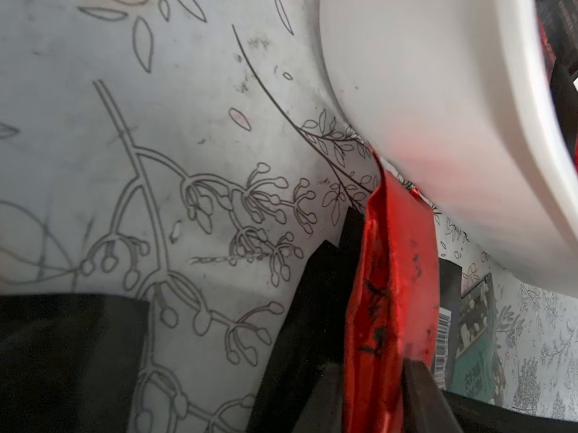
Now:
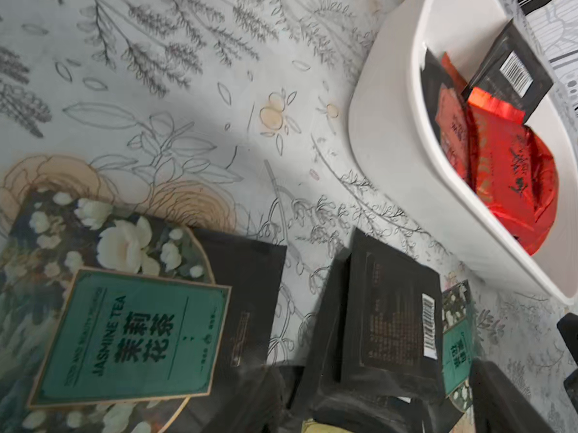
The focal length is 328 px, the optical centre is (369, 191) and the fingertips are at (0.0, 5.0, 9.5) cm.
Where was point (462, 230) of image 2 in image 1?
[520, 230]
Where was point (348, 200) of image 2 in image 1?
[314, 169]
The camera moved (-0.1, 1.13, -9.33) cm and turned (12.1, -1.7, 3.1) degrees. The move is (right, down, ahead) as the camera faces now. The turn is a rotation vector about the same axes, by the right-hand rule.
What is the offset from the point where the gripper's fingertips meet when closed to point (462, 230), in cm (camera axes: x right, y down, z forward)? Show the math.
In image 1: (520, 230)
Lens distortion: small
With the camera's turn undone = (520, 230) rotated by (-12.1, 1.7, -3.1) degrees = (543, 295)
Shift in x = 543 − 462 = 81 px
Pixels from centre = 543 − 369 = 174 px
Depth = (focal length × move right − pixels from centre × move ahead) ÷ shift = (328 × (-0.1) − 174 × (-9.33)) ÷ 81 = (-32.8 − (-1623.42)) ÷ 81 = 1590.62 ÷ 81 = 19.6 cm
Right of the camera = (x − centre x) × depth ÷ focal length = (462 − 369) × 19.6 ÷ 328 = 5.6 cm
Down from the camera = (y − centre y) × depth ÷ focal length = (230 − 191) × 19.6 ÷ 328 = 2.3 cm
Offset = (right, down, depth) − fingertips = (5.6, 2.3, 19.6) − (0.0, 5.0, 9.5) = (5.6, -2.7, 10.1) cm
Between the fingers? no
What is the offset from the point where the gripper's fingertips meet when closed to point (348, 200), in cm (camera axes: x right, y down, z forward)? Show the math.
In image 1: (314, 169)
Lens distortion: small
With the camera's turn undone = (314, 169) rotated by (-12.1, 1.7, -3.1) degrees = (324, 241)
Shift in y = 241 − 200 = 41 px
Pixels from centre = 241 − 191 = 50 px
Depth = (focal length × move down − pixels from centre × move ahead) ÷ shift = (328 × 1.13 − 50 × (-9.33)) ÷ 41 = (370.64 − (-466.5)) ÷ 41 = 837.14 ÷ 41 = 20.4 cm
Right of the camera = (x − centre x) × depth ÷ focal length = (348 − 369) × 20.4 ÷ 328 = -1.3 cm
Down from the camera = (y − centre y) × depth ÷ focal length = (200 − 191) × 20.4 ÷ 328 = 0.6 cm
Offset = (right, down, depth) − fingertips = (-1.3, 0.6, 20.4) − (0.0, 5.0, 9.5) = (-1.3, -4.4, 10.9) cm
Between the fingers? no
